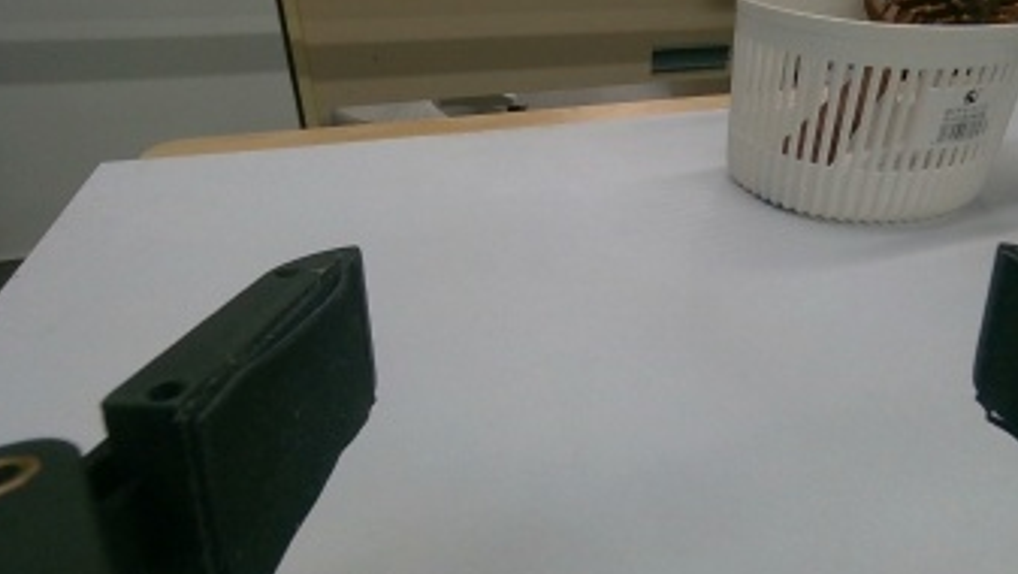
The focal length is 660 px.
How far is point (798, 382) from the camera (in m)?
0.232
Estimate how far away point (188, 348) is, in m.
0.067
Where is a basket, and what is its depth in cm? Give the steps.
Location: (871, 104)
Endpoints: (738, 11), (1008, 118)
Size in pixels = sqrt((1008 - 738)^2 + (118 - 11)^2) = 290 px
Actual size: about 14.5 cm
Distance from the camera = focal length * actual size / size in pixels = 660 * 14.5 / 290 = 33.0 cm
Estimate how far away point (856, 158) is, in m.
0.318
